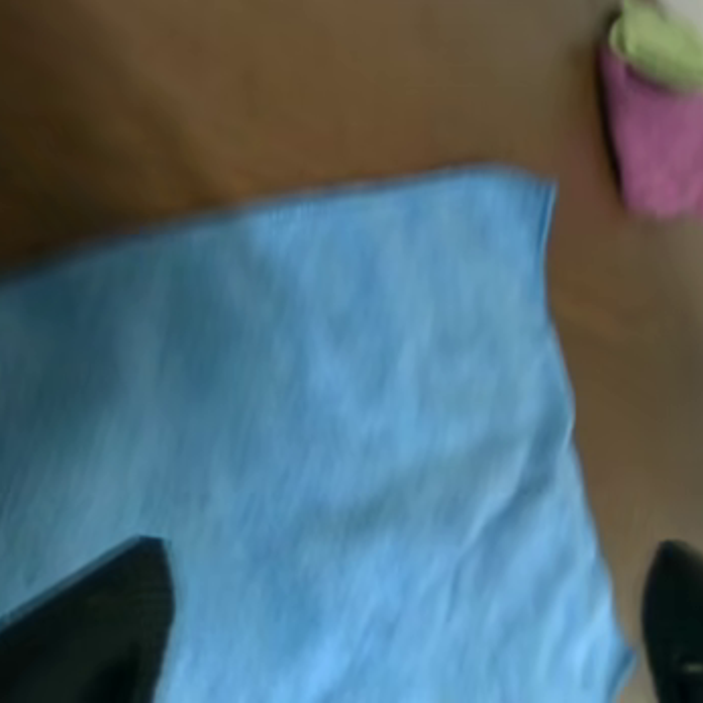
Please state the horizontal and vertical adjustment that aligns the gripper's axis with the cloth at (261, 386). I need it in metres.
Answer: left 0.044 m and down 0.031 m
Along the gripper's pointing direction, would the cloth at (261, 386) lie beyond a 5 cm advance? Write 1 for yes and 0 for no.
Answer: 1
